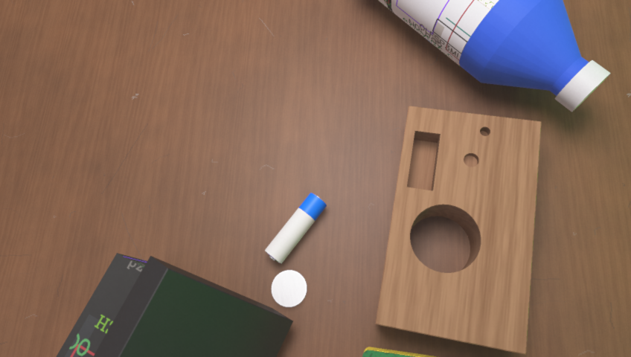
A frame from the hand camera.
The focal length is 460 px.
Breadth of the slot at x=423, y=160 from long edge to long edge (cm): 1.6 cm
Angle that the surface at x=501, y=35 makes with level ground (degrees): 42 deg
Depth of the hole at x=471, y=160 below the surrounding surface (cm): 0.5 cm
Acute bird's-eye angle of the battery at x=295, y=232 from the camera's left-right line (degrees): 52 deg
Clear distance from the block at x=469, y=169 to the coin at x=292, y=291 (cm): 4.7 cm
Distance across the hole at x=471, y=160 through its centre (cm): 0.9 cm
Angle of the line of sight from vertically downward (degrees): 19 deg
